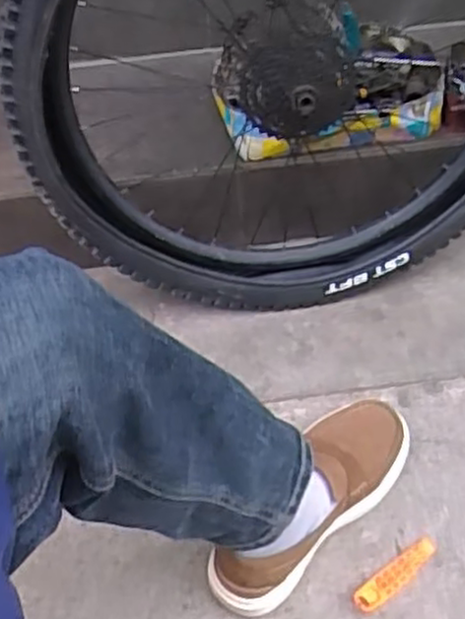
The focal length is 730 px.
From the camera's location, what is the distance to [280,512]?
65.0 centimetres

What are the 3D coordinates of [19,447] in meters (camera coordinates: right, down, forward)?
(-0.108, 0.070, 0.376)

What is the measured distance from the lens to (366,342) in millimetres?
947

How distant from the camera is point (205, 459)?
54.9cm

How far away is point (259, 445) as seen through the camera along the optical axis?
59.3cm

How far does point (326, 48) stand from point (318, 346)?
370 millimetres

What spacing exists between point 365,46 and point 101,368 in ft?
2.56

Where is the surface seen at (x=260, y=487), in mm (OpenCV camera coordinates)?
(23, 144, 609)

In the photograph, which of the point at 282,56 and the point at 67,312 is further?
the point at 282,56

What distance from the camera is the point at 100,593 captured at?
0.78m

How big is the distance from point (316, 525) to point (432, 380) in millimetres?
271

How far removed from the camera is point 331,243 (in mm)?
1004

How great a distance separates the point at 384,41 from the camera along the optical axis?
40.00 inches

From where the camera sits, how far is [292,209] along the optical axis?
3.400ft

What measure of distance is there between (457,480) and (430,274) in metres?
0.30

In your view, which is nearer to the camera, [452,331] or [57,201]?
[57,201]

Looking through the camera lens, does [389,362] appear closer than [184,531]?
No

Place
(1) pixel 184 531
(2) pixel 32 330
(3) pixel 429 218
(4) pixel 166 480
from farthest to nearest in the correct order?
(3) pixel 429 218
(1) pixel 184 531
(4) pixel 166 480
(2) pixel 32 330

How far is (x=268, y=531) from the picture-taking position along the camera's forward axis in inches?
25.84

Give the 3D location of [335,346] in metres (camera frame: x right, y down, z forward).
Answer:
(0.132, 0.046, 0.946)

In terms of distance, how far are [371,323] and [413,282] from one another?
97 millimetres

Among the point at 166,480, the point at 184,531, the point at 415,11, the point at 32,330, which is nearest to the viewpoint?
the point at 32,330

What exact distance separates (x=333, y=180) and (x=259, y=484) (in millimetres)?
521
